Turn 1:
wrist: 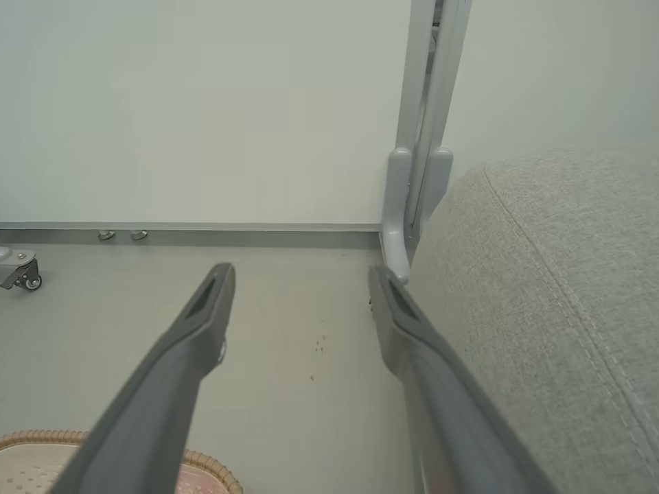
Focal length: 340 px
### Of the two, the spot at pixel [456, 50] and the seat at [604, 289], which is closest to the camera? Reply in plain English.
Between the spot at pixel [456, 50] and the seat at [604, 289], the lens is nearest to the seat at [604, 289].

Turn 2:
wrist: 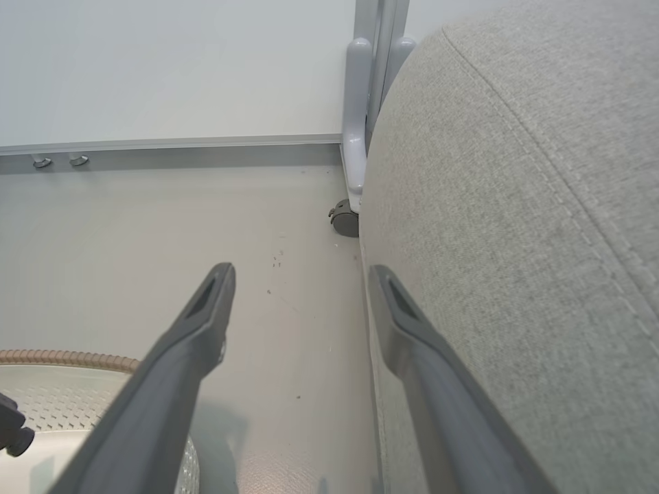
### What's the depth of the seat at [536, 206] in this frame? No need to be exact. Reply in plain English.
The distance between the camera and the seat at [536, 206] comes out to 6 in.

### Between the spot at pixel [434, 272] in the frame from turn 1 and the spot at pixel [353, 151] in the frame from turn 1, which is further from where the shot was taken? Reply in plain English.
Of the spot at pixel [353, 151] in the frame from turn 1 and the spot at pixel [434, 272] in the frame from turn 1, the more remote from the camera is the spot at pixel [353, 151] in the frame from turn 1.

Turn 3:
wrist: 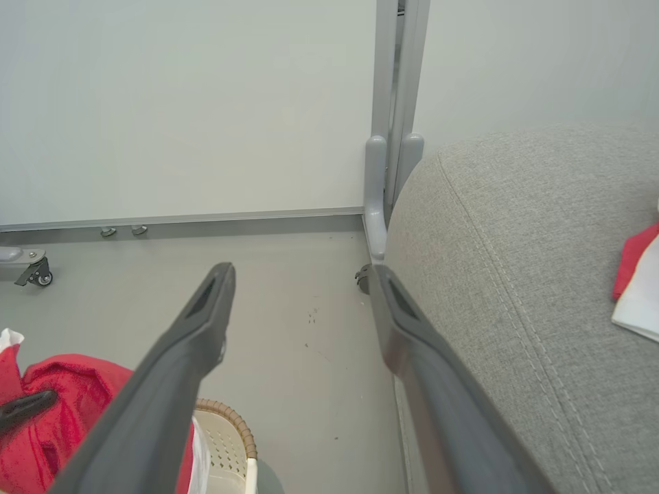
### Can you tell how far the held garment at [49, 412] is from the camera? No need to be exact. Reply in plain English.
The scene depth at the held garment at [49, 412] is 7 in.

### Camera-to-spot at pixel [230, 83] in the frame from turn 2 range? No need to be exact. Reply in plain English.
Seen from the camera, the spot at pixel [230, 83] in the frame from turn 2 lies at a depth of 22 in.

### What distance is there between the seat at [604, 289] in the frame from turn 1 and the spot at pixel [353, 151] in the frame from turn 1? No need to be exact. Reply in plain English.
The spot at pixel [353, 151] in the frame from turn 1 lies at a distance from the seat at [604, 289] in the frame from turn 1 of about 18 in.

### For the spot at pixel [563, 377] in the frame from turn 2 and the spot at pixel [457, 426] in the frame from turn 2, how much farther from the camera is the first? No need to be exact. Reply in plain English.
Measured from the camera, the spot at pixel [563, 377] in the frame from turn 2 sits behind the spot at pixel [457, 426] in the frame from turn 2 by 2 in.

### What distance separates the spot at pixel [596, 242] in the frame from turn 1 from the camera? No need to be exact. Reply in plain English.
The z-distance from the camera to the spot at pixel [596, 242] in the frame from turn 1 is 9 in.

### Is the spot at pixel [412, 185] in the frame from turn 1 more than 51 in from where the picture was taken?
No.

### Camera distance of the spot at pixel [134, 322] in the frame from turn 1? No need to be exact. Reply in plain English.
In camera coordinates, the spot at pixel [134, 322] in the frame from turn 1 has a depth of 23 in.

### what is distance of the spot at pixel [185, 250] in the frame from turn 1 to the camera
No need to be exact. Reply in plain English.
The spot at pixel [185, 250] in the frame from turn 1 appears at a camera distance of 29 in.

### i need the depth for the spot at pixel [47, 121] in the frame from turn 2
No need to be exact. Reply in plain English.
From the lens, the spot at pixel [47, 121] in the frame from turn 2 is about 22 in away.

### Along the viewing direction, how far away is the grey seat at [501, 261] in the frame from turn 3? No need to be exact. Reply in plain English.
The grey seat at [501, 261] in the frame from turn 3 appears at a camera distance of 10 in.

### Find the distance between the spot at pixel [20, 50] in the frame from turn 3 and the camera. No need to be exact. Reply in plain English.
The distance between the lens and the spot at pixel [20, 50] in the frame from turn 3 is 20 in.

